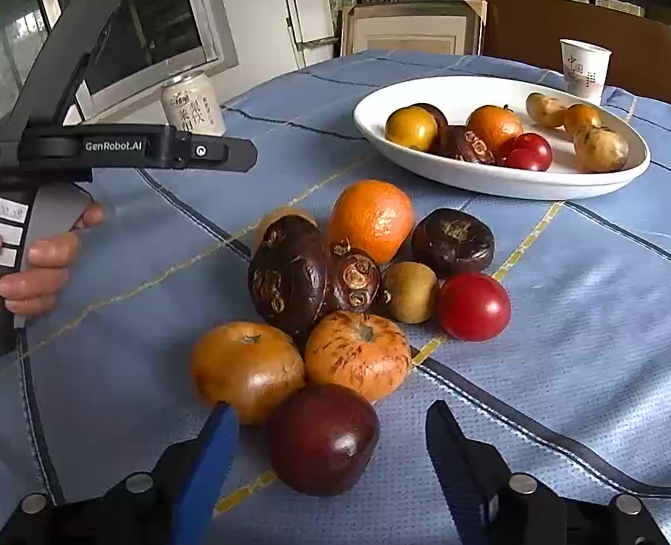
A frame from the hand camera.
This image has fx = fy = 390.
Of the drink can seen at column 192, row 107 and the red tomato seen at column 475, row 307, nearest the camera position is the red tomato.
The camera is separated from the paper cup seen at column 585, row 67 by 367 mm.
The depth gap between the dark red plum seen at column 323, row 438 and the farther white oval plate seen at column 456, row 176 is 115 mm.
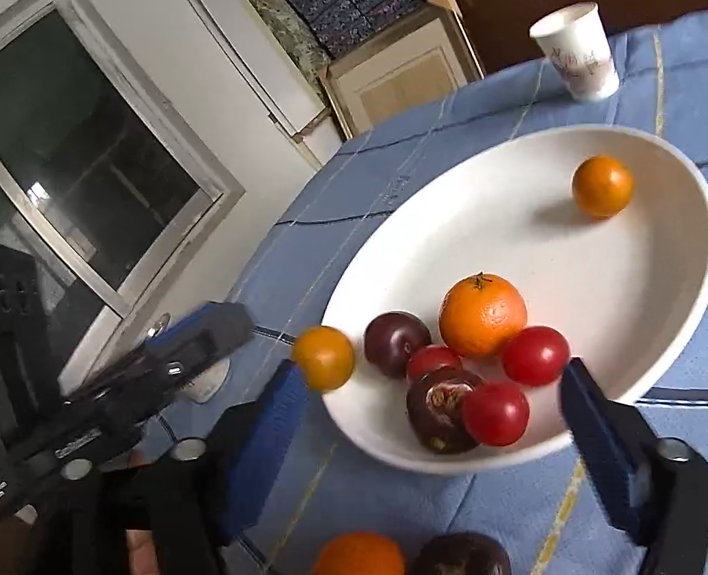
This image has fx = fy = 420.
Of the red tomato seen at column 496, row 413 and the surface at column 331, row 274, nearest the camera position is the red tomato seen at column 496, row 413.
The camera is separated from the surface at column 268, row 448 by 95 mm.
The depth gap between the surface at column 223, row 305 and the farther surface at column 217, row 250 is 1248 mm.
